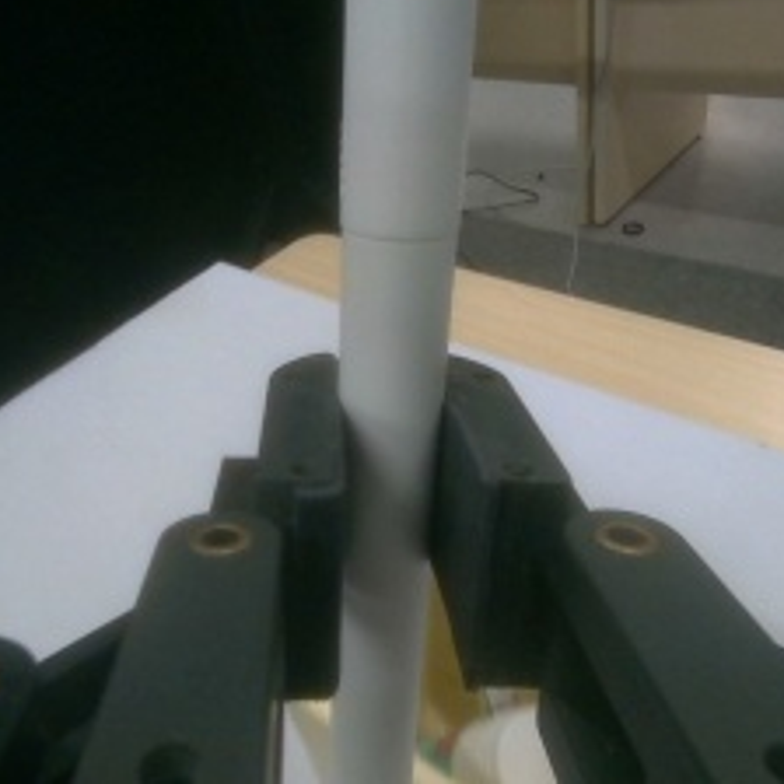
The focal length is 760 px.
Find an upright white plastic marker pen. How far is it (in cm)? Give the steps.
Position in the image: (400, 295)
Endpoints: (342, 360), (446, 367)
Span in pixels = √((446 − 342)² + (367 − 360)²) = 104 px
Physical span ≈ 1.2 cm
Distance from the camera = focal length × physical span / span in pixels = 760 × 1.2 / 104 = 8.8 cm
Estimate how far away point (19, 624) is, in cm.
35.3
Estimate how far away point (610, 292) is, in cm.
156.5
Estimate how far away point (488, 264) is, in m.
1.752
